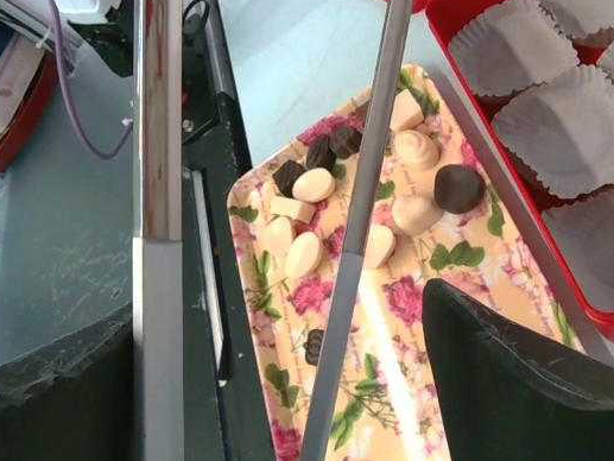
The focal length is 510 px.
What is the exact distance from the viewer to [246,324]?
43.9cm

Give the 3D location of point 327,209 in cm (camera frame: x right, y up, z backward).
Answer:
(1.7, 1.7, -42.7)

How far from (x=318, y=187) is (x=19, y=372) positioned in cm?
34.9

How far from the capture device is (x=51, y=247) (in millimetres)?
686

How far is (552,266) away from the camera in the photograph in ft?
1.013

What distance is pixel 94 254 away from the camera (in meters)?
0.615

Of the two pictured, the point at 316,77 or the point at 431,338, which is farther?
the point at 316,77

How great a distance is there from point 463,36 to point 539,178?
0.460 feet

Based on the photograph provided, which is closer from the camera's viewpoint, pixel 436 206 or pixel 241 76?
pixel 436 206

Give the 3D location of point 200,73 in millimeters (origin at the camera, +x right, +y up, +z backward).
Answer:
(-124, 183, -595)

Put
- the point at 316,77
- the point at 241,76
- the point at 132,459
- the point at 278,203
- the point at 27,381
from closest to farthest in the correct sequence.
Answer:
the point at 27,381 → the point at 132,459 → the point at 278,203 → the point at 316,77 → the point at 241,76

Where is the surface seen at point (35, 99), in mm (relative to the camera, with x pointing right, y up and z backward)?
(-456, 220, -850)

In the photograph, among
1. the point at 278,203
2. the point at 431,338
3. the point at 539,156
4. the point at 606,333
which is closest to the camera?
the point at 431,338

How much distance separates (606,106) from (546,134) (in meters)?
0.037

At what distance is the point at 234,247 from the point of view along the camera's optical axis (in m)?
0.457

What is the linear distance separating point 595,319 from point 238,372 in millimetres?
279

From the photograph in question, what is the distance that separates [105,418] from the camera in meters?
0.092

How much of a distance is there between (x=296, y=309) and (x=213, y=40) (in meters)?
0.366

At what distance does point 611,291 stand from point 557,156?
0.299 ft

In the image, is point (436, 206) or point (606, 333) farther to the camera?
point (436, 206)

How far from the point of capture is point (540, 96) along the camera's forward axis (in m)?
0.335

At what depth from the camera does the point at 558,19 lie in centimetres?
35.4

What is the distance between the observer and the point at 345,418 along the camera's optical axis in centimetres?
35.4
